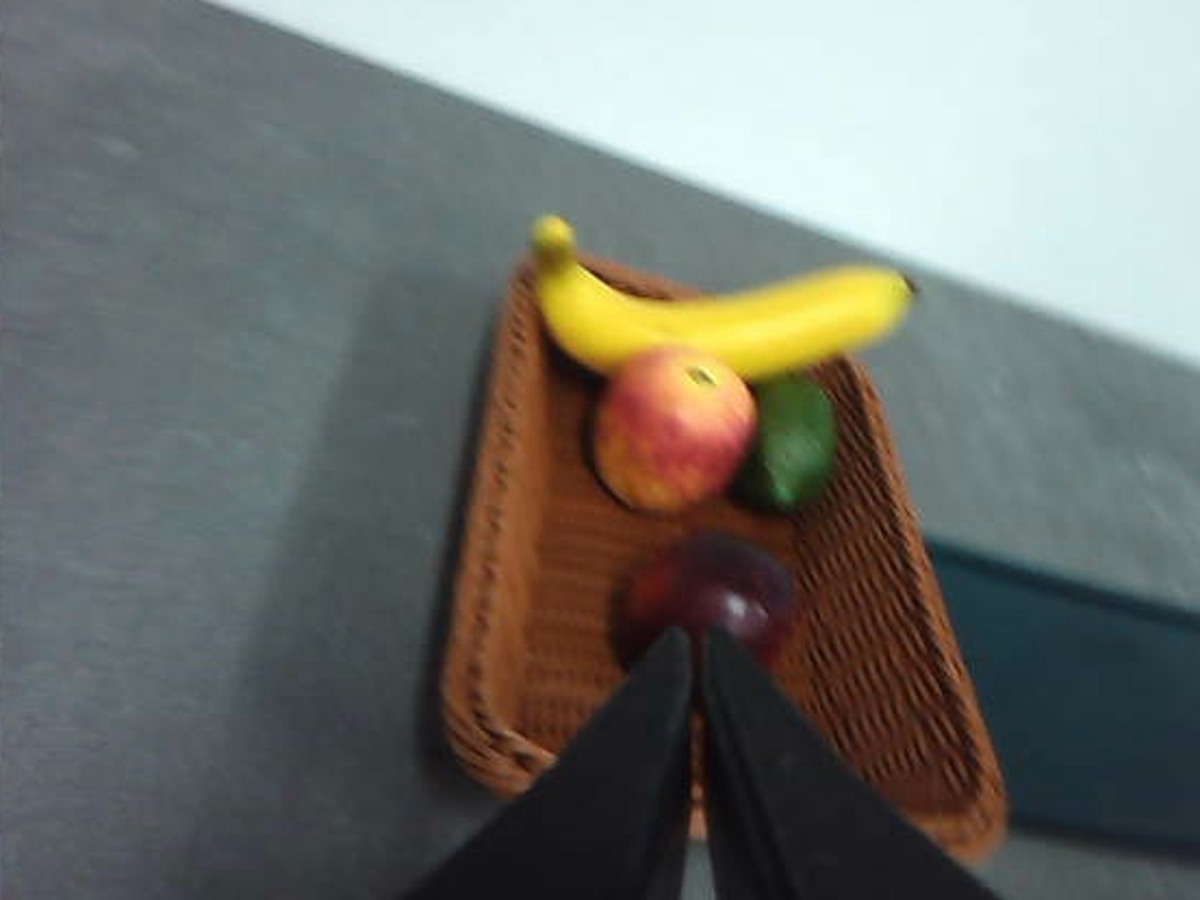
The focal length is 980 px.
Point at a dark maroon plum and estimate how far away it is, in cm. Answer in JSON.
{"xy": [712, 580], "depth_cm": 35.3}
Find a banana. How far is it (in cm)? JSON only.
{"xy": [784, 326], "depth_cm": 47.5}
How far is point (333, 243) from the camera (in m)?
0.515
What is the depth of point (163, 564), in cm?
34.2
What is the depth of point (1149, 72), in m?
0.745
